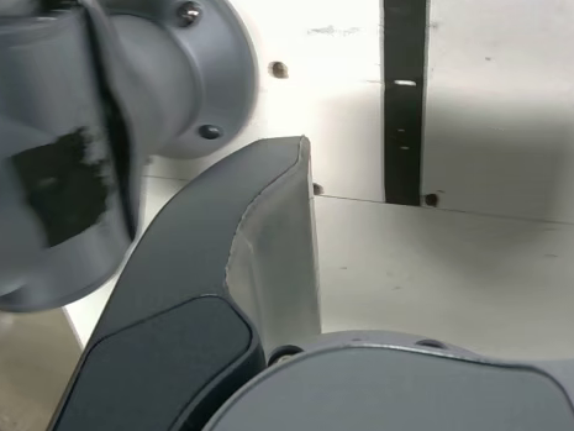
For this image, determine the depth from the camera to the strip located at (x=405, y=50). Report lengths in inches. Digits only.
8.3
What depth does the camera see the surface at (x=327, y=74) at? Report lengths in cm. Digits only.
23.0
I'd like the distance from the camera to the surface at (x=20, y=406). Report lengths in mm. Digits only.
2205
